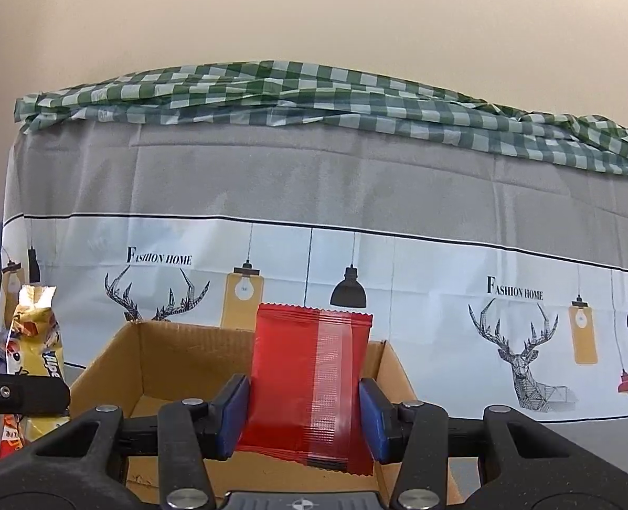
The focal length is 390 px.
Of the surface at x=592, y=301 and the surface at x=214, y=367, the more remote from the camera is the surface at x=592, y=301.
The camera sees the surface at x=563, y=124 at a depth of 27 in.
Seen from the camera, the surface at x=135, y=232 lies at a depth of 25 in.
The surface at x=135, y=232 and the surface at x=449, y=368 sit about 22 in from each other.
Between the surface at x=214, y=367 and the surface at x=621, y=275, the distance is 31 in.
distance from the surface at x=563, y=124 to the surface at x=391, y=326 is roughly 23 in
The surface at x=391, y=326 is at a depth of 24 in.
